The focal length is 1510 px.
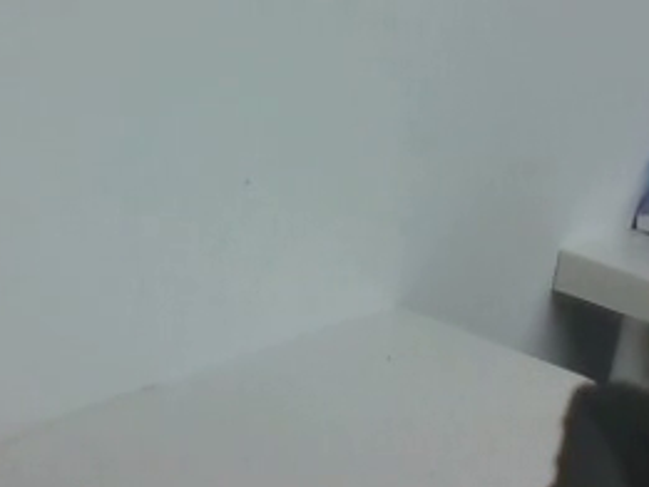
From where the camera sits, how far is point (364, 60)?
75.2 centimetres

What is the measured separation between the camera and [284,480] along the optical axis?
0.66m

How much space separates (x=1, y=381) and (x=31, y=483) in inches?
1.72

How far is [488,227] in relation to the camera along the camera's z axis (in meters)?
0.90

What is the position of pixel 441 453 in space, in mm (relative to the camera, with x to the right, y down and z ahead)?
(53, 96, 711)

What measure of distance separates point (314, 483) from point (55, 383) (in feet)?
0.39

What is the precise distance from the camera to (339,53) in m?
0.73

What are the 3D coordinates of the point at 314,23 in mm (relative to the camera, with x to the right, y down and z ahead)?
(-4, -104, 712)

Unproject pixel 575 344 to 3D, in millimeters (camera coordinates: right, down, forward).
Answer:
(166, 66, 1034)

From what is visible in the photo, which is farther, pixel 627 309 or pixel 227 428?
pixel 627 309

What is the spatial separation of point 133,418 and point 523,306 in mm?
341

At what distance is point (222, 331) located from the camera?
737 mm

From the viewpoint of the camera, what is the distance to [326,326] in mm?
813

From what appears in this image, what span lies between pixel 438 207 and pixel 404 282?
1.81 inches

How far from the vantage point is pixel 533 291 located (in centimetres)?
96.9

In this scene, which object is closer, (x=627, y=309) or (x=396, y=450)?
(x=396, y=450)

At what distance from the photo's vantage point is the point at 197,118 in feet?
2.20

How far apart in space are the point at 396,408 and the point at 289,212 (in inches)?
4.29

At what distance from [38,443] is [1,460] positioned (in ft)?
0.08

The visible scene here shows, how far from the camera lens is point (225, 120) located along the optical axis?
0.69m
